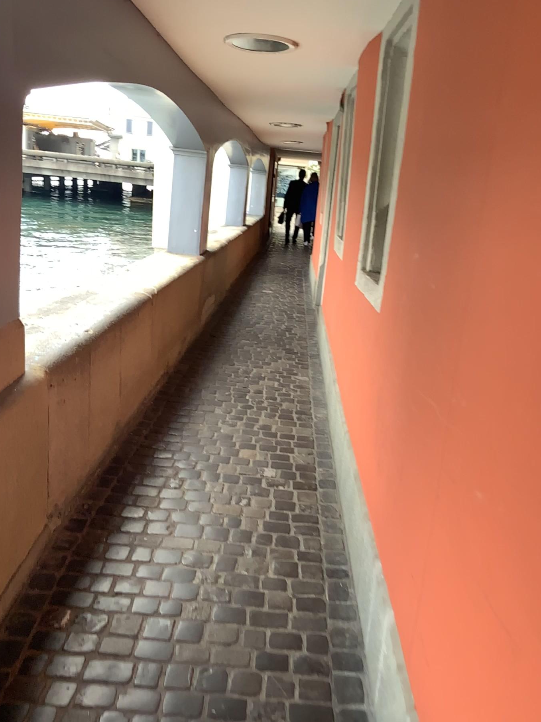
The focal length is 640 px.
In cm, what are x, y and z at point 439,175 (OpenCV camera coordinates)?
(41, -45, 154)

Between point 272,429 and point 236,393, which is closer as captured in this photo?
point 272,429

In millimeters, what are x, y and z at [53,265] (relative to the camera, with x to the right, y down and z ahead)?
(-1373, -606, 4015)

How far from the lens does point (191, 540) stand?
2.45 meters

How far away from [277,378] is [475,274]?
3.26 meters

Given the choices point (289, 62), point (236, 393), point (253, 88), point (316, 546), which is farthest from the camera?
point (253, 88)

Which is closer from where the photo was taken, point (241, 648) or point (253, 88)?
point (241, 648)

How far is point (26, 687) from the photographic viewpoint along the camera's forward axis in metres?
1.71

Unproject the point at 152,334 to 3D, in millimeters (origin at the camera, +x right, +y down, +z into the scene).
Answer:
(-723, -165, 3891)

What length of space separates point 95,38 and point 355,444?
5.95 ft

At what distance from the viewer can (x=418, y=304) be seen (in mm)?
1656

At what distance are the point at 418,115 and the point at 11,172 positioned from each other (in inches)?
44.9

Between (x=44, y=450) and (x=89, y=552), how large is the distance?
41 cm

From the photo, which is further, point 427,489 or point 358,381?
point 358,381

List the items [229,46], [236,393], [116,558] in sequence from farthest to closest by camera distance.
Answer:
[236,393]
[229,46]
[116,558]

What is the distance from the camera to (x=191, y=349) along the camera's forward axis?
4923 millimetres

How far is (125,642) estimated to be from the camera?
190cm

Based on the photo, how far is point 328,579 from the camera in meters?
2.29

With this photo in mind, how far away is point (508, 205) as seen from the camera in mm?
1029

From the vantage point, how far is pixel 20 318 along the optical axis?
8.72 feet

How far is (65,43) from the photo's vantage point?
2102 mm

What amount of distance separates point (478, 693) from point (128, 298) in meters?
2.84

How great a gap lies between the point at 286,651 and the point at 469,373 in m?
1.17
